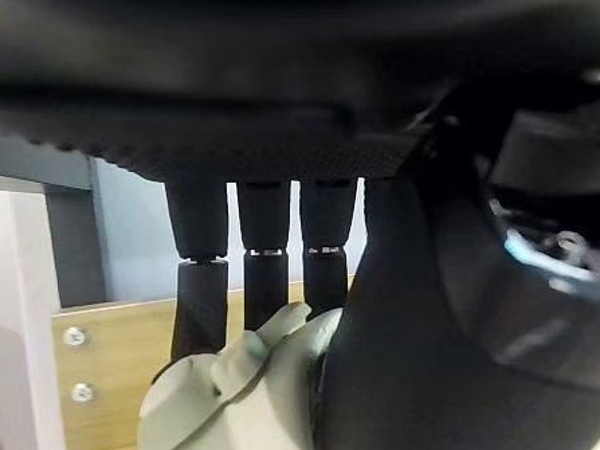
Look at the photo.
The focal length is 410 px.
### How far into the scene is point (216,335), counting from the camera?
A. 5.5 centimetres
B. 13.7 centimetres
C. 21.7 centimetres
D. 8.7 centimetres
B

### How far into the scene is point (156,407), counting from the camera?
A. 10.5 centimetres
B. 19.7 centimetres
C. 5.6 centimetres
A

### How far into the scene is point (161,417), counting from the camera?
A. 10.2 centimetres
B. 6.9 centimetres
A

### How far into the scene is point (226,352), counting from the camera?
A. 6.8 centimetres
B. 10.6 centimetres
B

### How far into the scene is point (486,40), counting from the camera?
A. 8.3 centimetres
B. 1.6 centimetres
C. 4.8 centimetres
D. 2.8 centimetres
C

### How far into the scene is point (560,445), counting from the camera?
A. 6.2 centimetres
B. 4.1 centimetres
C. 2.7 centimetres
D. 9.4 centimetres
A

